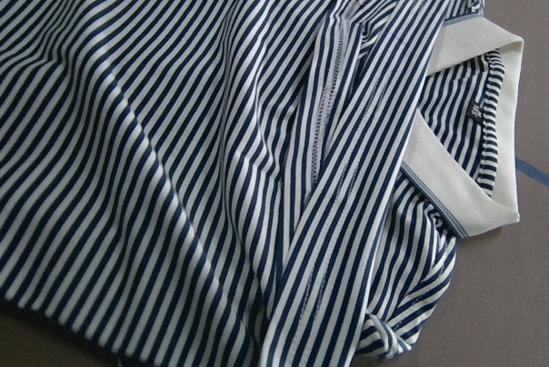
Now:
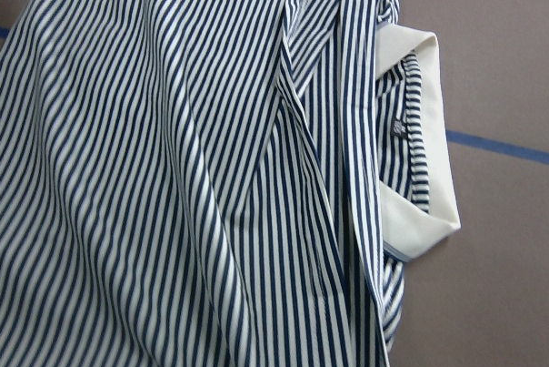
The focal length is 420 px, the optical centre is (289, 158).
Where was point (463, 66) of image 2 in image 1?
[533, 78]
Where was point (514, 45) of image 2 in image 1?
out of view
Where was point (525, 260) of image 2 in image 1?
out of view
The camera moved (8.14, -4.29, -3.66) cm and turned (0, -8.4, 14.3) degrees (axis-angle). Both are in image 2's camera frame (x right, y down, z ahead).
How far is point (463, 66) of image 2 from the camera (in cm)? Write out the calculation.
Same point in image 1: (533, 78)
Lens distortion: small
Without the rotation = (533, 78) rotated by (0, 8.4, -14.3) degrees = (591, -2)
Disparity in x = 591 − 463 = 128 px
Pixels from centre = 591 − 289 = 302 px
Depth = (focal length × move right − pixels from centre × move ahead) / disparity = (420 × 8.14 − 302 × (-3.66)) / 128 = (3418.8 − (-1105.32)) / 128 = 4524.12 / 128 = 35.3 cm
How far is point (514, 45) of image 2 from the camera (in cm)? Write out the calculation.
Same point in image 1: out of view, so can't triangulate
Depth ≈ 36.3 cm
